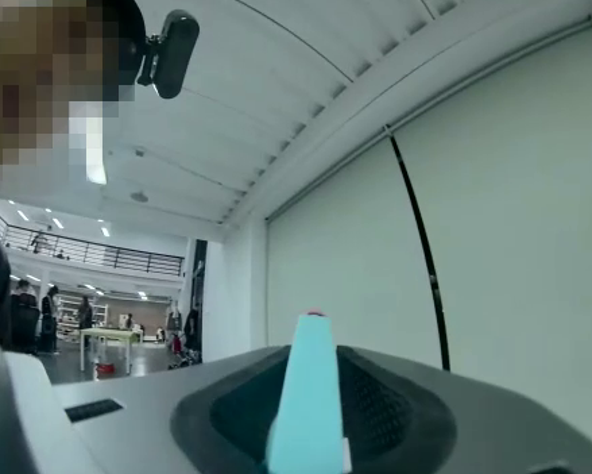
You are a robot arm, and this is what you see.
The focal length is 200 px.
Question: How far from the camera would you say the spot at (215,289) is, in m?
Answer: 3.352 m

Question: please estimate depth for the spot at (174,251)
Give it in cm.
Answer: 560.7 cm

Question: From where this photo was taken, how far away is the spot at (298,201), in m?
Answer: 2.059 m

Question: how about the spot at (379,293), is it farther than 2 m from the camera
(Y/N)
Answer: N

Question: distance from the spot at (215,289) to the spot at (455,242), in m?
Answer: 3.454 m

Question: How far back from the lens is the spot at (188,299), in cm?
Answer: 503.4 cm

